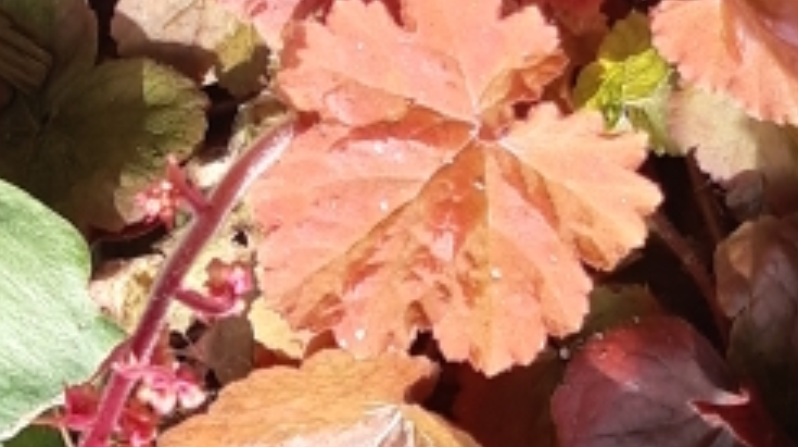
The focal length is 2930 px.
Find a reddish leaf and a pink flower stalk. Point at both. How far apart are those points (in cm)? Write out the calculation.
Reddish leaf: pixel (441, 181), depth ≈ 46.5 cm
Pink flower stalk: pixel (125, 406), depth ≈ 45.4 cm
Offset in the image plane ≈ 6.0 cm
Depth offset = 46.5 - 45.4 = 1.1 cm
Total distance = sqrt(offset in the image plane^2 + depth offset^2) = sqrt(6.0^2 + 1.1^2) = 6.1 cm
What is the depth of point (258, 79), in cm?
54.2
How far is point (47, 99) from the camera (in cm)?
55.0
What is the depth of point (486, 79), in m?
0.458
